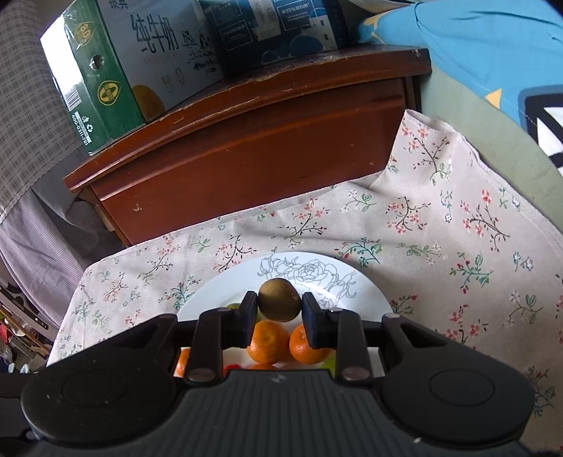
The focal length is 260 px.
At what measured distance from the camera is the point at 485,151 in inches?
6.21

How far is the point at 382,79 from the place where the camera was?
0.736ft

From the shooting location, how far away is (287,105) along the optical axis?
9.67 inches

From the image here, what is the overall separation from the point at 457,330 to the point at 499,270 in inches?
2.41

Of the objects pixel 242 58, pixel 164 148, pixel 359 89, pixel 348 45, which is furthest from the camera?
pixel 242 58

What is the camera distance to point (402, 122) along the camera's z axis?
217 millimetres

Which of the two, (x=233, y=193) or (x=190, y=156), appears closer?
(x=190, y=156)

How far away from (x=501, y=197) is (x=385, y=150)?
0.17 m

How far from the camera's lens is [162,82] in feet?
0.87

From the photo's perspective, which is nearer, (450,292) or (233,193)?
(450,292)

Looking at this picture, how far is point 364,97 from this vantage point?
0.24m

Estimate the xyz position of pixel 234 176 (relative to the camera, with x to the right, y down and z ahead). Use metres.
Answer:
(-0.051, -0.071, 0.305)

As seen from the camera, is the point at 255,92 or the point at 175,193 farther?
the point at 175,193

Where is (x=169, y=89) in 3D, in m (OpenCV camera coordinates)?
(-0.139, -0.188, 0.277)

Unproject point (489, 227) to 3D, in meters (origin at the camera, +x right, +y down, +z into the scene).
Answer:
(0.170, -0.007, 0.160)

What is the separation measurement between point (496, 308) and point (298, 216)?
0.774 ft

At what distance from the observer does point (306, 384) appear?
0.05 meters

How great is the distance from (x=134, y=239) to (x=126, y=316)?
13.3 cm

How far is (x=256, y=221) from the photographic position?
0.33 m

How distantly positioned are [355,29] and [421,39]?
22.6 centimetres

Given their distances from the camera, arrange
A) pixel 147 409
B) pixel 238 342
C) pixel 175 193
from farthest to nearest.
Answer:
pixel 175 193, pixel 238 342, pixel 147 409

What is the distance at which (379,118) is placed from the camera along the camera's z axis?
0.836 feet

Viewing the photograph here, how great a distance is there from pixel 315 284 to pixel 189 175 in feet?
0.64
